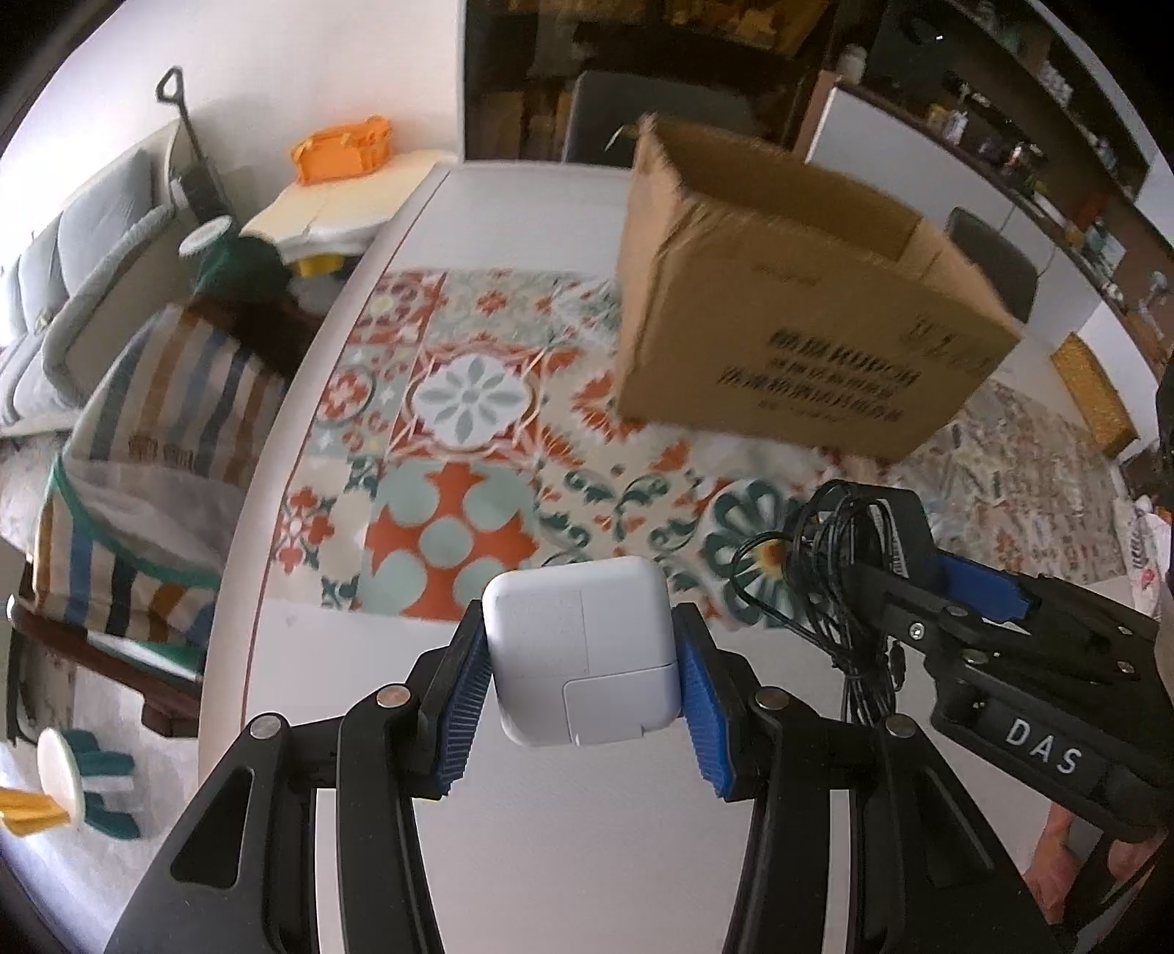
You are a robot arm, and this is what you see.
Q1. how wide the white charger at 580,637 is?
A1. 1.7 inches

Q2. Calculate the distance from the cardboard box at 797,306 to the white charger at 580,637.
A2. 7.1 inches

